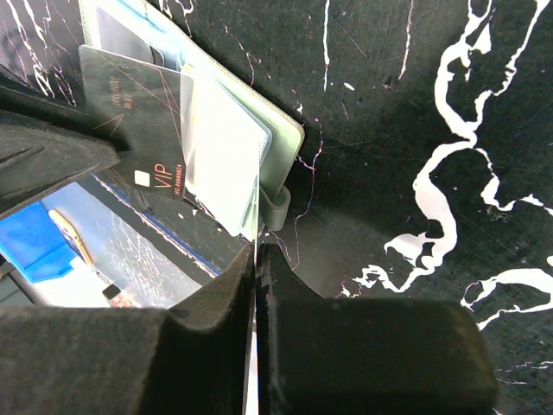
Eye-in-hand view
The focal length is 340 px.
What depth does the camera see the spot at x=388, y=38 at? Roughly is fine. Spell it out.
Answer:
ten centimetres
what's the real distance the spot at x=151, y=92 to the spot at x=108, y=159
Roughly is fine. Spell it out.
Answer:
four centimetres
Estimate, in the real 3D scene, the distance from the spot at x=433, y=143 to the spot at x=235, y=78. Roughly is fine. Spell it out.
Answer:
nine centimetres
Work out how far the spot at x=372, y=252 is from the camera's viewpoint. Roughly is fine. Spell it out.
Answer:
sixteen centimetres
